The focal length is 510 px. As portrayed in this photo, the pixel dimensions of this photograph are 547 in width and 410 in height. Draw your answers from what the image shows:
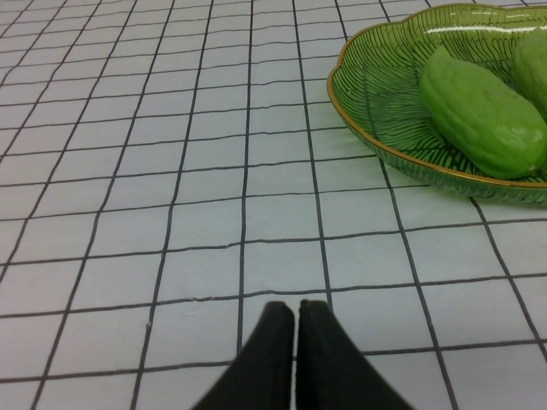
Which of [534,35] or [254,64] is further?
[254,64]

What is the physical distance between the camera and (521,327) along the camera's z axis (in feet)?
0.851

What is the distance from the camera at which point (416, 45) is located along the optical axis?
44.0cm

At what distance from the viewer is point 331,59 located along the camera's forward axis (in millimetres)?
491

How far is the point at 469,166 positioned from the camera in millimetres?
336

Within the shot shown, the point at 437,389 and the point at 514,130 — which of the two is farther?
the point at 514,130

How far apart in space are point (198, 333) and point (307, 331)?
18.3 centimetres

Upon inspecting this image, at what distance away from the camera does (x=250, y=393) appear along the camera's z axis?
77 mm

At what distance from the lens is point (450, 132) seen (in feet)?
1.117

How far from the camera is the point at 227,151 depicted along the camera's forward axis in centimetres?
39.2

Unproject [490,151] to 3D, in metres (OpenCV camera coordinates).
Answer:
(0.132, -0.033, 0.312)

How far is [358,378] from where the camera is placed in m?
0.082

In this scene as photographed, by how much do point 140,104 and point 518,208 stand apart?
1.037 feet

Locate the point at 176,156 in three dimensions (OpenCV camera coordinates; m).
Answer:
(-0.073, -0.036, 0.392)

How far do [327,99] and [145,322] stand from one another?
0.248 m

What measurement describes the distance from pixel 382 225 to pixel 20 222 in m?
0.240

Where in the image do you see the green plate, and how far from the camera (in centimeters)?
[373, 90], 41.6 centimeters

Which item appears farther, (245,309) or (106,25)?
(106,25)
